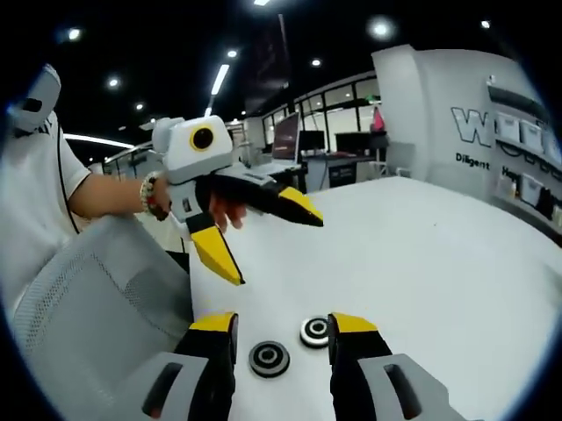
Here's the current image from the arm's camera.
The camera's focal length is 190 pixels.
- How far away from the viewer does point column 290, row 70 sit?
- 47.1 cm
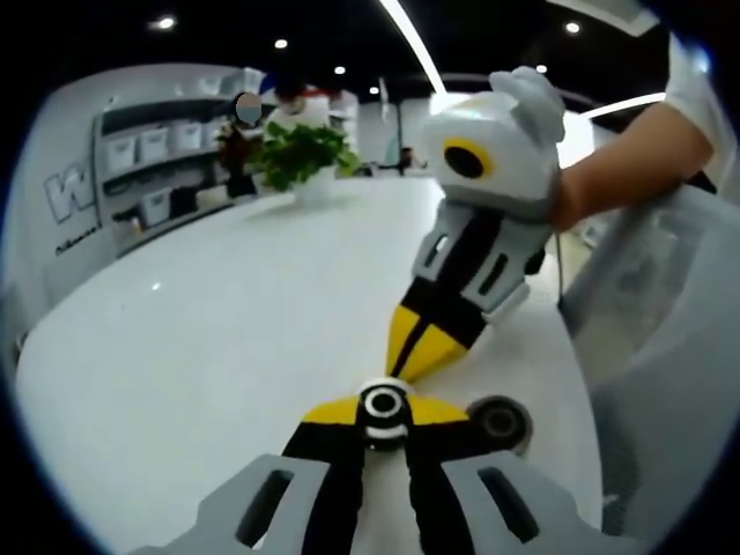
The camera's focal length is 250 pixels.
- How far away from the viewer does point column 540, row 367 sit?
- 15.3 cm
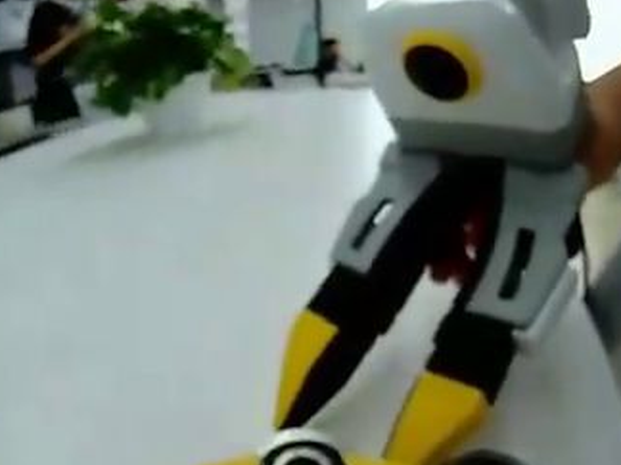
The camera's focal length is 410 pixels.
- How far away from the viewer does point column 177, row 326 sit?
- 21.8 cm
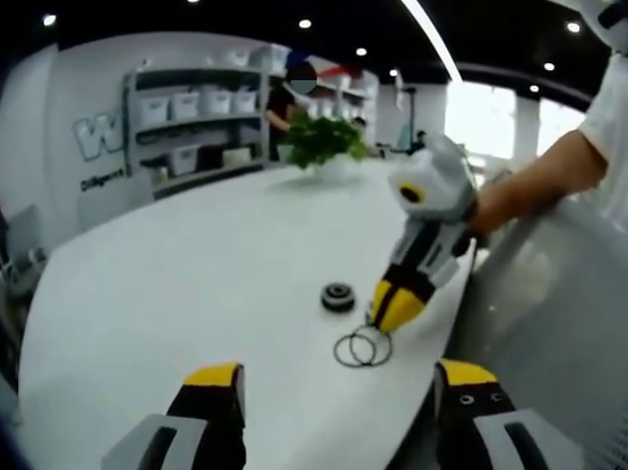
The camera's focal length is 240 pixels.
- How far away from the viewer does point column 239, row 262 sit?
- 40.7 cm
